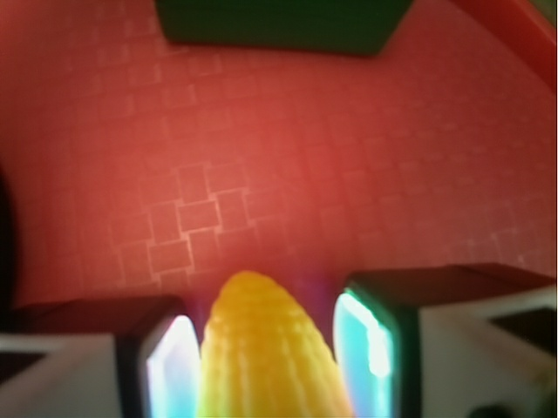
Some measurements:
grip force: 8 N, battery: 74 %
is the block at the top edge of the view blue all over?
No, that block is dark green.
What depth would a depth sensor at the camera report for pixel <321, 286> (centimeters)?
7.3 centimeters
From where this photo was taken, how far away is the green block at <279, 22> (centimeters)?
7.0 centimeters
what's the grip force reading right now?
8 N
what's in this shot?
A yellow corn-like object between the gripper's fingers, over a red surface with a woven-look texture, with a dark green block at the top edge.
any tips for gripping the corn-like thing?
Close gently, hold it by the sides.
